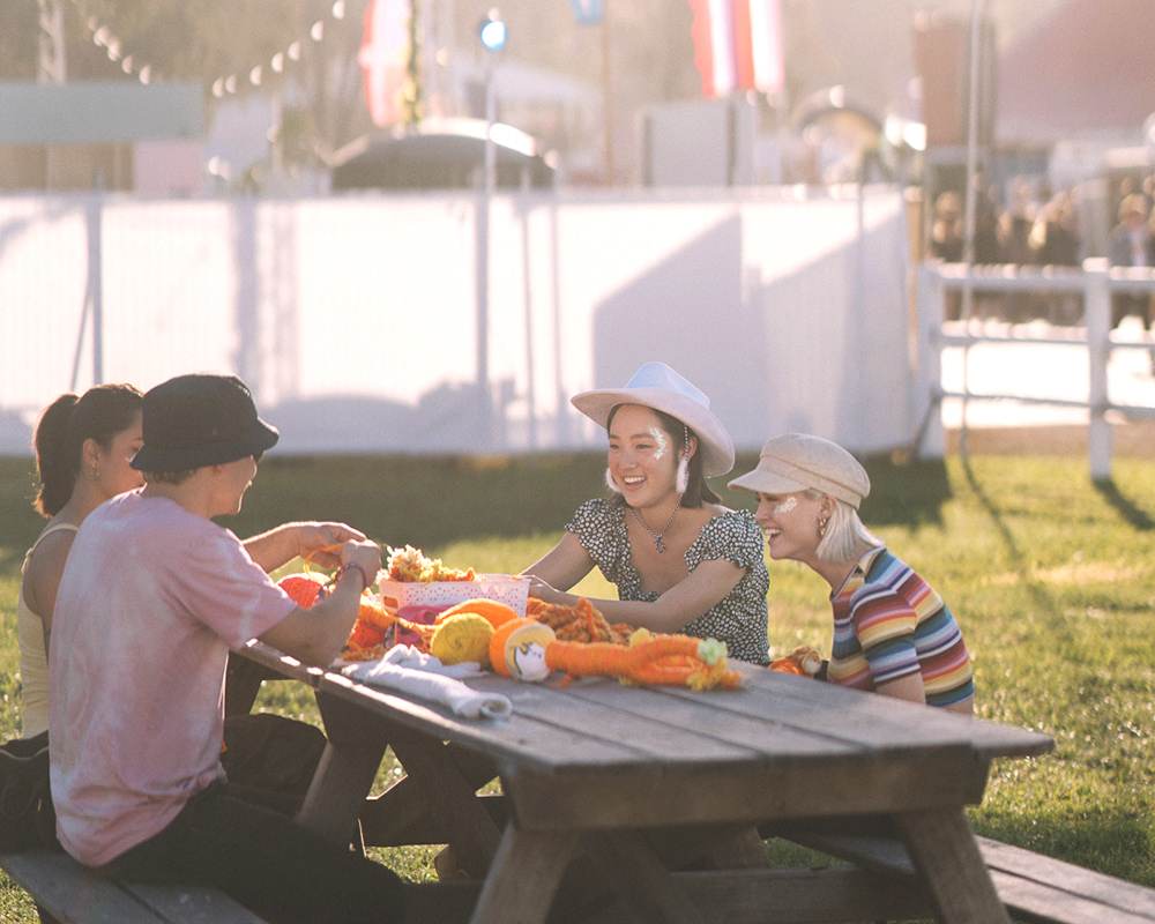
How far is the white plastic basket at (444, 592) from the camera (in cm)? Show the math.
Endpoints: (378, 588), (528, 595)
Actual span ≈ 37.0 cm
Span in pixels = √((528 - 378)² + (595 - 588)²) = 150 px
Focal length ≈ 3510 px
Depth = focal length × actual span / span in pixels = 3510 × 37.0 / 150 = 865.8 cm
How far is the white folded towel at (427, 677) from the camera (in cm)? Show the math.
Endpoints: (351, 663), (507, 717)
Actual span ≈ 34.3 cm
Span in pixels = √((507 - 351)² + (717 - 663)²) = 165 px
Depth = focal length × actual span / span in pixels = 3510 × 34.3 / 165 = 729.7 cm
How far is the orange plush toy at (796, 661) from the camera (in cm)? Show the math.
Endpoints: (773, 660), (821, 669)
Actual span ≈ 12.4 cm
Span in pixels = √((821 - 773)² + (669 - 660)²) = 49 px
Depth = focal length × actual span / span in pixels = 3510 × 12.4 / 49 = 888.2 cm
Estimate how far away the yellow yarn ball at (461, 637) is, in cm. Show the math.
Endpoints: (431, 640), (490, 640)
Actual span ≈ 13.1 cm
Span in pixels = 490 - 431 = 59 px
Depth = focal length × actual span / span in pixels = 3510 × 13.1 / 59 = 779.3 cm
